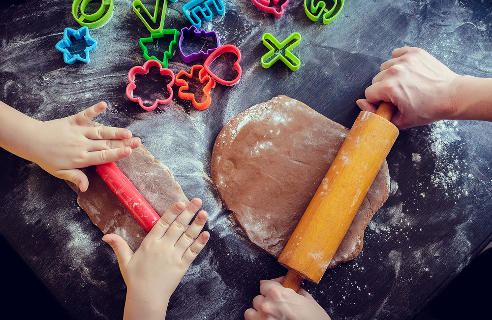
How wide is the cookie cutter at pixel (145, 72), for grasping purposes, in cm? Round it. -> 6 cm
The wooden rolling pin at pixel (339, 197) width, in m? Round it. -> 0.05 m
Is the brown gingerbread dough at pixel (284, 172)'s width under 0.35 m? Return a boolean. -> true
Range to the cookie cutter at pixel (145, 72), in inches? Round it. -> 20 in
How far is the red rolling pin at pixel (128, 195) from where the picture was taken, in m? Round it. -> 0.44 m
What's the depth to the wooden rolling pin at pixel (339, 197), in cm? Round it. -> 41 cm
